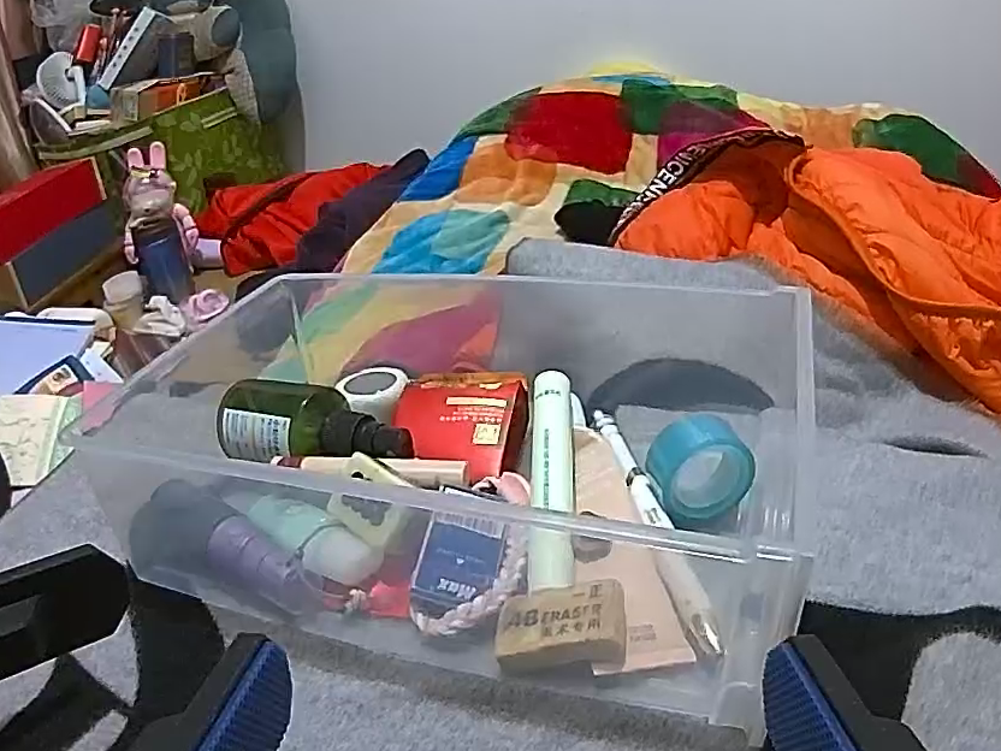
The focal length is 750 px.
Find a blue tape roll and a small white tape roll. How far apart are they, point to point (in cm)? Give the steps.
Blue tape roll: pixel (699, 465), depth ≈ 26.3 cm
Small white tape roll: pixel (371, 394), depth ≈ 33.8 cm
Offset across the image ≈ 13.7 cm
Depth offset = 33.8 - 26.3 = 7.5 cm
Distance = √(offset across the image² + depth offset²) = √(13.7² + 7.5²) = 15.6 cm
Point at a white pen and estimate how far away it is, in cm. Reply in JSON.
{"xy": [692, 605], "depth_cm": 17.9}
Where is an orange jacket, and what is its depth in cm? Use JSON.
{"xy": [953, 275], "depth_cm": 45.2}
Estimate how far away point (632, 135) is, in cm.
83.0
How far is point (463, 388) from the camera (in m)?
0.326
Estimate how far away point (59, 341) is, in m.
0.854
